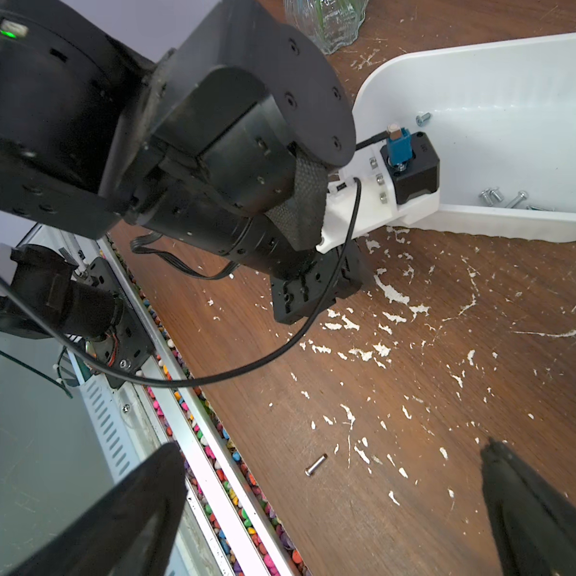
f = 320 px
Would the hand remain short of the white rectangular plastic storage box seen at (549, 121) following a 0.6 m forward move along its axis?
No
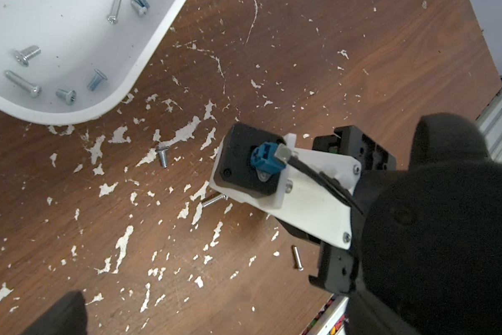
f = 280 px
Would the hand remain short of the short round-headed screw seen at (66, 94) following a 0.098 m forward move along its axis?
Yes
